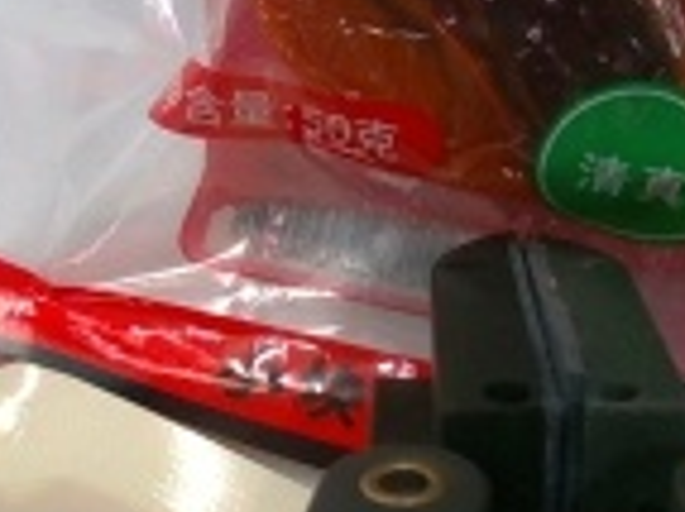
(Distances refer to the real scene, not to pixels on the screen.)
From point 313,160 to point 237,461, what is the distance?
1.17 inches

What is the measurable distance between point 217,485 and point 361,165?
0.03 meters

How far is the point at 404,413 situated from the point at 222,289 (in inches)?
0.97

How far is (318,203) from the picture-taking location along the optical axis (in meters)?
0.10

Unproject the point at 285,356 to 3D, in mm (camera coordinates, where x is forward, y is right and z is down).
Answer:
(97, -5, 9)

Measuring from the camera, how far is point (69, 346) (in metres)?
0.11

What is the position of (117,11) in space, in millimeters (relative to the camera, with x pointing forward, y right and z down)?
(141, -29, -31)

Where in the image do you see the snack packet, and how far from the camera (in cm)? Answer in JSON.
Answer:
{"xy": [562, 88], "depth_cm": 9.4}

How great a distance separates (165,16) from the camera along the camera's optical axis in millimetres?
139

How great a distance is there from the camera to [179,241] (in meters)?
0.11

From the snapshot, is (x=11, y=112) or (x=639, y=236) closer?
(x=639, y=236)

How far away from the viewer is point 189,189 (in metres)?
0.11

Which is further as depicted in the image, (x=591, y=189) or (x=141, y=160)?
(x=141, y=160)

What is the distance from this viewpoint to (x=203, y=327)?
0.322 ft

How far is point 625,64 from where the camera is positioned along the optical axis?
0.09 m

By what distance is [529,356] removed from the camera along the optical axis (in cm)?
8.4
